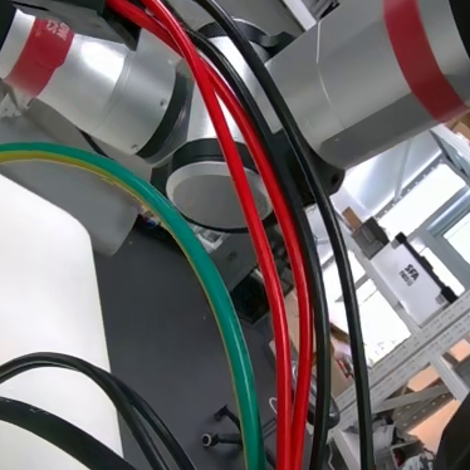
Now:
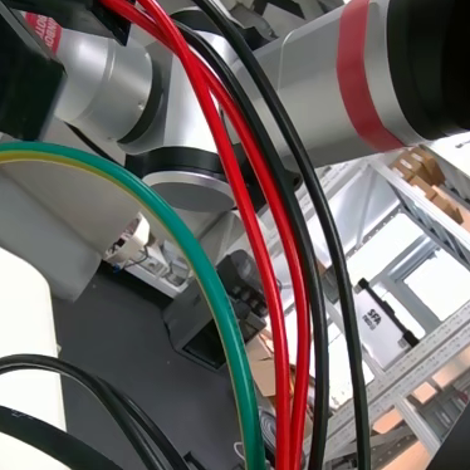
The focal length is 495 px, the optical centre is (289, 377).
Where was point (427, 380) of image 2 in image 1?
[465, 337]
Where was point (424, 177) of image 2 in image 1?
[468, 124]
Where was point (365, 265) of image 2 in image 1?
[402, 220]
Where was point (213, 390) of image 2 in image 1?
[248, 346]
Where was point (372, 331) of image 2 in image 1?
[409, 287]
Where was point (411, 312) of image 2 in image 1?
[450, 268]
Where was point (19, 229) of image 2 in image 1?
[58, 184]
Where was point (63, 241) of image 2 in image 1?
[101, 196]
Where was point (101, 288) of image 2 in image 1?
[137, 244]
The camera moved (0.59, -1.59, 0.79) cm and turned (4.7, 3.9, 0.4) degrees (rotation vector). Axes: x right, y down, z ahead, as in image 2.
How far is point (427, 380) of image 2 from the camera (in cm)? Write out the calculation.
Same point in image 1: (465, 337)
Lens distortion: small
Corrected for the turn = (465, 337) rotated by (-4.7, -3.9, -0.4) degrees = (427, 377)
Disparity in y = 377 - 380 = -3 px, too small to triangulate
Depth ≈ 231.0 cm
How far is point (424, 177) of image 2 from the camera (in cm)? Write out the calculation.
Same point in image 1: (468, 124)
Lens distortion: small
Corrected for the turn = (468, 124) rotated by (-4.7, -3.9, -0.4) degrees = (423, 177)
Disparity in x = 423 - 424 = -1 px, too small to triangulate
Depth ≈ 341.9 cm
